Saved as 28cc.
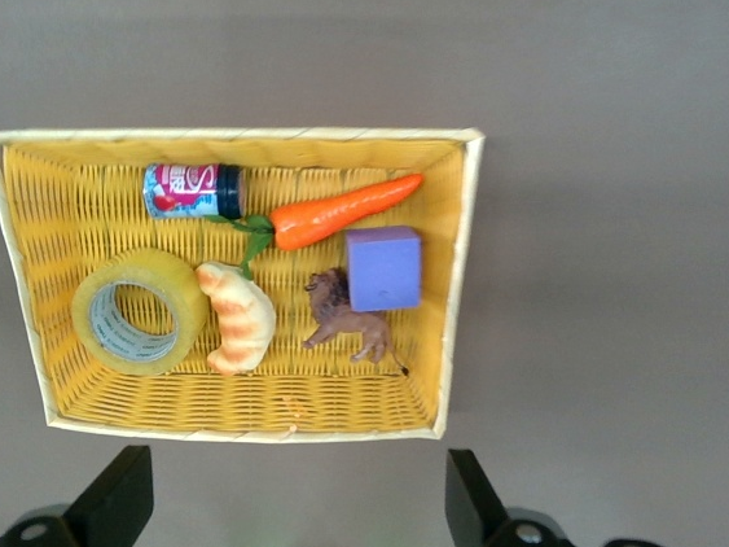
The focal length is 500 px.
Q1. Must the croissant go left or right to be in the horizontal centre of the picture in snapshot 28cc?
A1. right

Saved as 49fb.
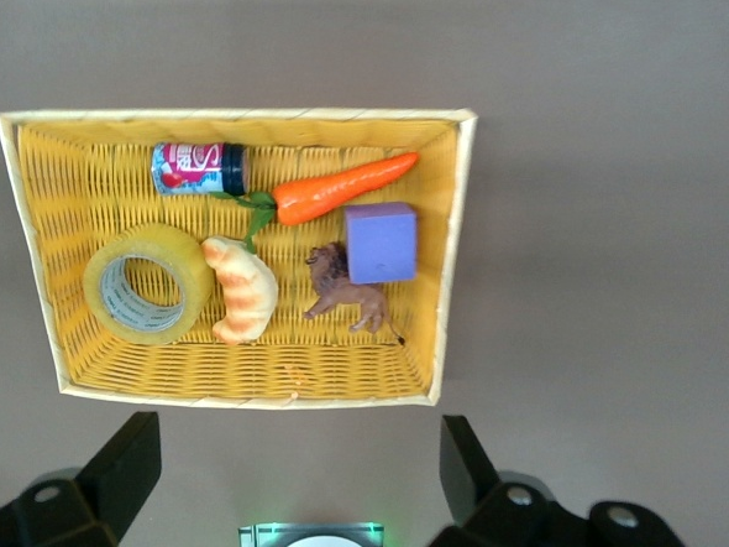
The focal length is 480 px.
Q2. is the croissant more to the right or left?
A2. left

